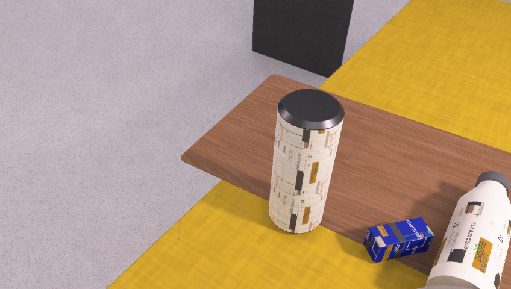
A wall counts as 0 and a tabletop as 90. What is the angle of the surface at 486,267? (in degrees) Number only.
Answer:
69
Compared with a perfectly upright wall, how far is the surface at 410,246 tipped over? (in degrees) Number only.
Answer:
0
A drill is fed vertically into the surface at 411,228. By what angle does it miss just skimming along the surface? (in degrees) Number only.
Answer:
90
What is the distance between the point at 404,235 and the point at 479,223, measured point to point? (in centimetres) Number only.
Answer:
6.2
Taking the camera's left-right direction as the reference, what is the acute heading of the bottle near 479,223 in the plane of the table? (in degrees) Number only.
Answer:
57
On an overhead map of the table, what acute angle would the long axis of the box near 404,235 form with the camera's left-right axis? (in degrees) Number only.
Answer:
15
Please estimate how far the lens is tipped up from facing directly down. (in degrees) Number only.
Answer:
49
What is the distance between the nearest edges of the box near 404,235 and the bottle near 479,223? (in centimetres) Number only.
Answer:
0.7
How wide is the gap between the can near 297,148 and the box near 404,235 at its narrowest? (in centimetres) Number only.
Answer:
4.4
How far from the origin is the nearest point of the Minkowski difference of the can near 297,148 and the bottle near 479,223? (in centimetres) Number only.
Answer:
10.3
